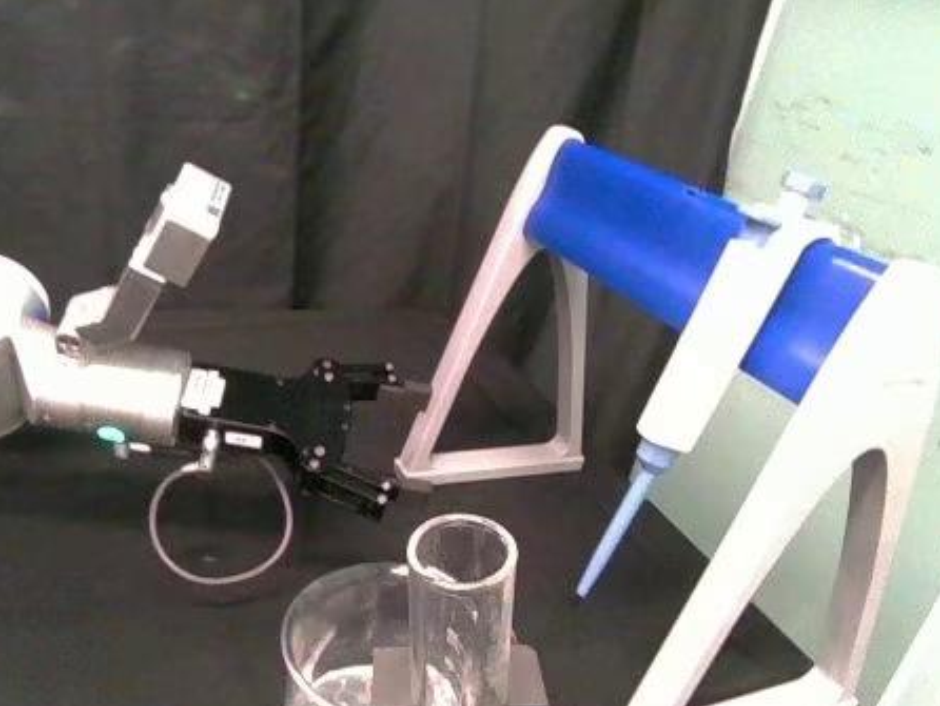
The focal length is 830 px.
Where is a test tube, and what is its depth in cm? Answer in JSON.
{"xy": [458, 681], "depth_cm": 13.3}
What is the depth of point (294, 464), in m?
0.485
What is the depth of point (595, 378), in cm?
106.2
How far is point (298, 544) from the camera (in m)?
0.562
